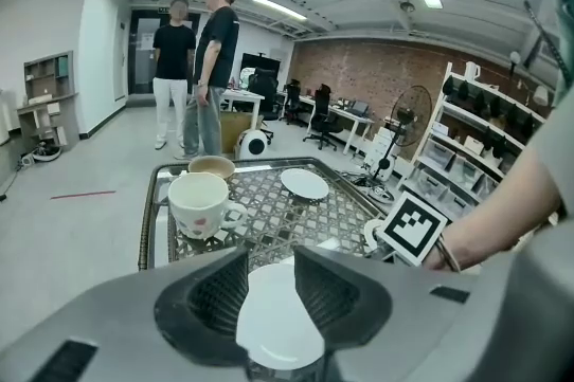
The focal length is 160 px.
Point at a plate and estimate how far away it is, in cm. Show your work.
Location: (303, 182)
Edge pixels: (281, 174), (328, 193)
Size in the image = sqrt((328 - 281)^2 + (193 - 174)^2) = 51 px
True size: about 16.0 cm
Depth = focal length * true size / size in the image = 160 * 16.0 / 51 = 50.2 cm
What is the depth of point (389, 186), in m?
2.101
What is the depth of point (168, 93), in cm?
156.6
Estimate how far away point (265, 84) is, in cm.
256.0
